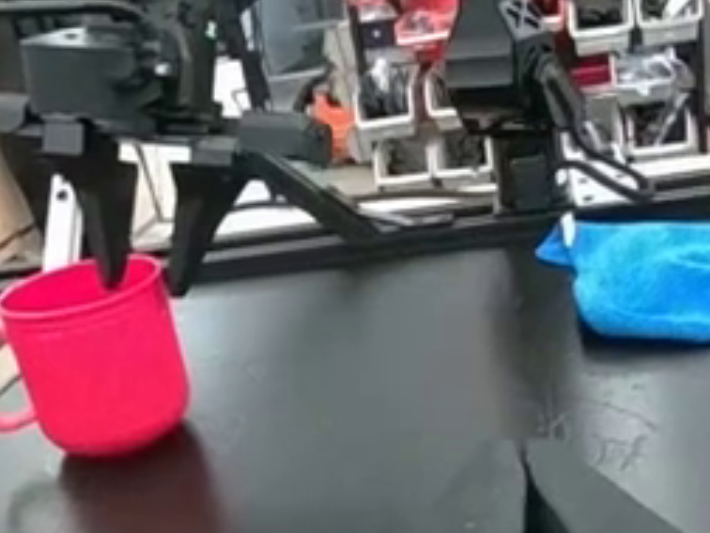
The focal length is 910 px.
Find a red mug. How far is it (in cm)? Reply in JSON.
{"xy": [88, 334], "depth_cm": 45.8}
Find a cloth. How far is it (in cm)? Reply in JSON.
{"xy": [677, 283], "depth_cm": 54.5}
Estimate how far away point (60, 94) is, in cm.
42.0
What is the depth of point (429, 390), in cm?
51.1
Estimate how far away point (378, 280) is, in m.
0.697
